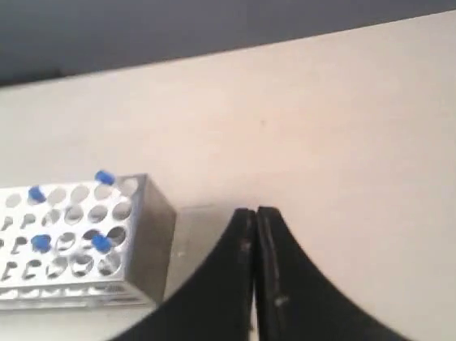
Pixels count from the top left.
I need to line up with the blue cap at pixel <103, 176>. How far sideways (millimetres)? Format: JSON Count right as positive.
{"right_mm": -142}
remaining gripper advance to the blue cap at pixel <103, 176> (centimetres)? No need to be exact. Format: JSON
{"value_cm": 24}
